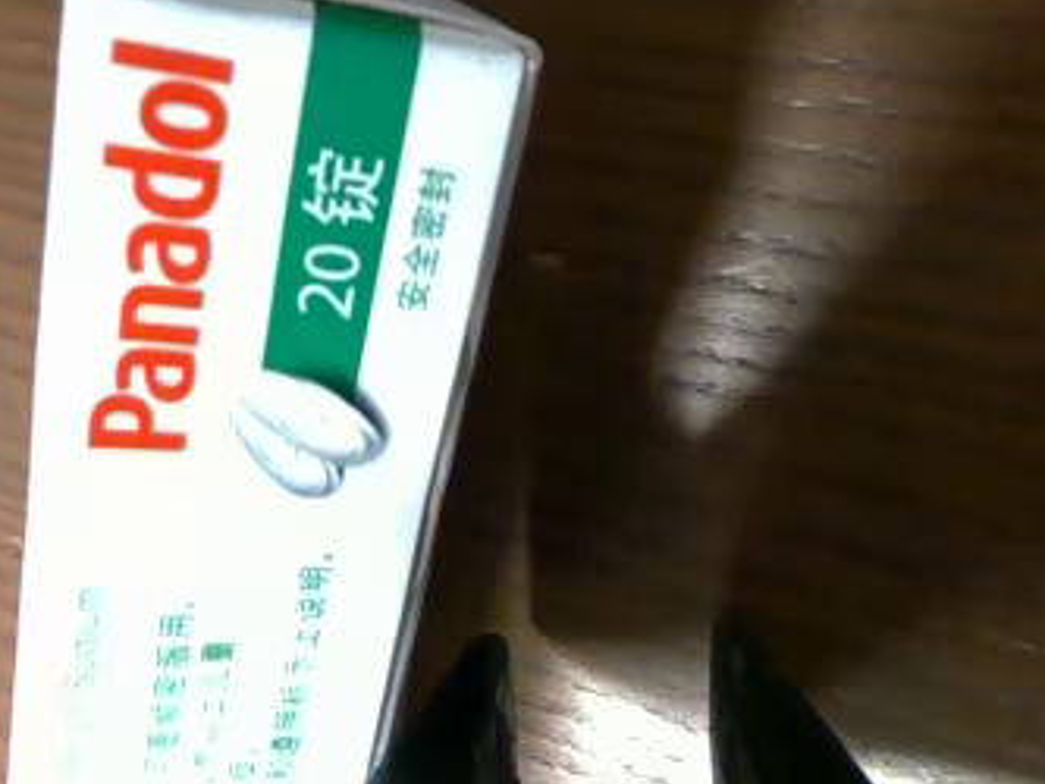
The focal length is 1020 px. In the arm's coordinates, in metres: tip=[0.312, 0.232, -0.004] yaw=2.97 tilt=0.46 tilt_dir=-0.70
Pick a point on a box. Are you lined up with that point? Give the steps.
Box: pixel (293, 95)
Spot straight below the gripper: (619, 673)
Gap right in the picture ~ -0.009 m
Gap up in the picture ~ 0.055 m
Picture right, in the arm's axes = (cos(yaw), sin(yaw)) = (cos(2.97), sin(2.97)) = (-0.985, 0.171)
Picture up, in the arm's axes = (-sin(yaw), cos(yaw)) = (-0.171, -0.985)
Move = gap right * picture right + gap up * picture up = -0.009 * (-0.985, 0.171) + 0.055 * (-0.171, -0.985) = (-0.001, -0.056) m
New position = tip + move = (0.312, 0.232) + (-0.001, -0.056) = (0.311, 0.176) m
Length of the move = sqrt((-0.001)**2 + (-0.056)**2) = 0.056 m
Lined up (within 0.02 m)? 0.056 >= 0.02, so no
